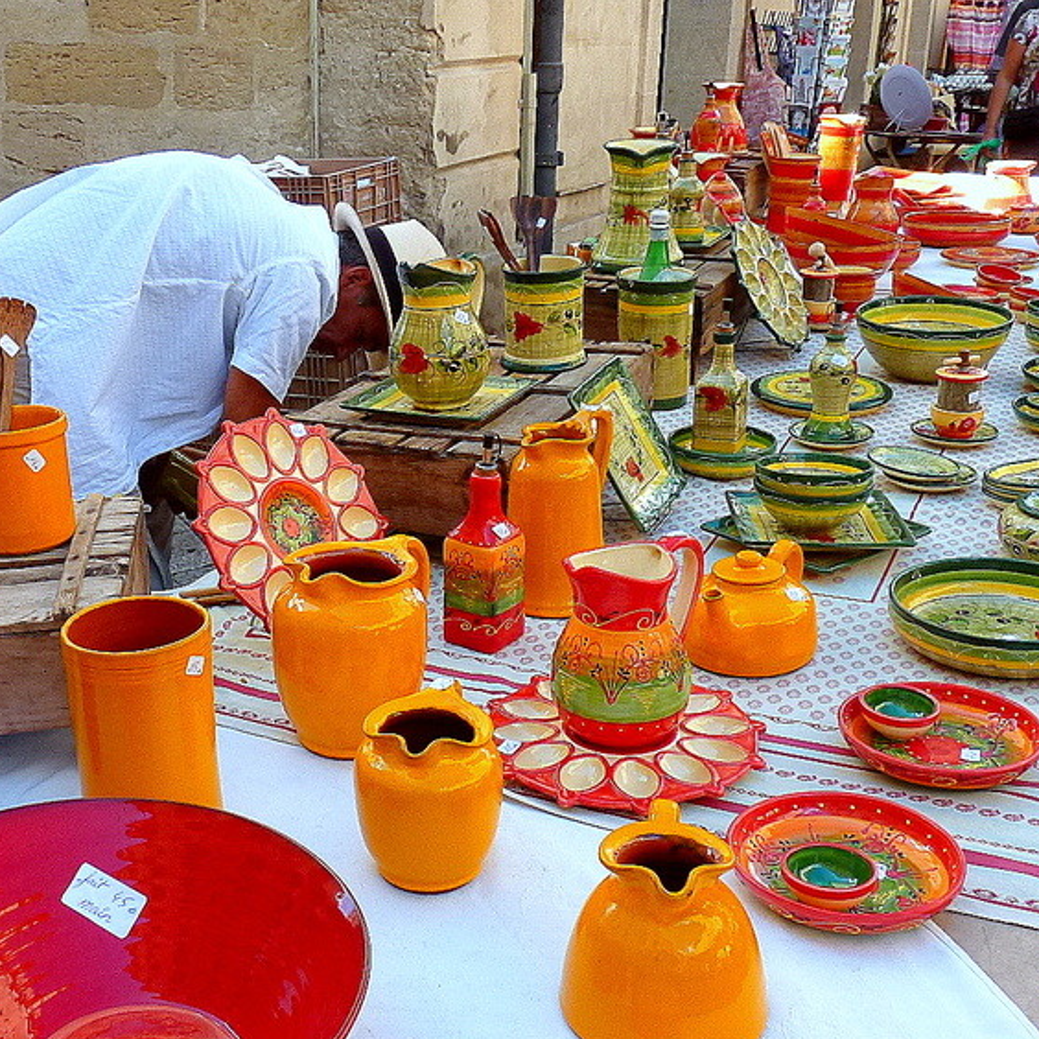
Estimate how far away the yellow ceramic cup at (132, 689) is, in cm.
115.3
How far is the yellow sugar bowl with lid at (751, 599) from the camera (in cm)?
153.3
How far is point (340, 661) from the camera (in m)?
1.328
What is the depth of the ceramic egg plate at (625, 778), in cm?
132.4
